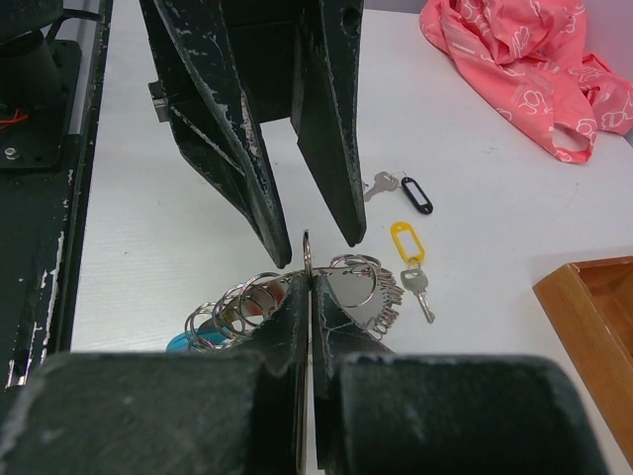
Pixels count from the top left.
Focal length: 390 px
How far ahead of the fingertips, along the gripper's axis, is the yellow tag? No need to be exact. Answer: 6 in.
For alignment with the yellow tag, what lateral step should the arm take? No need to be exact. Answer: Right by 4 in.
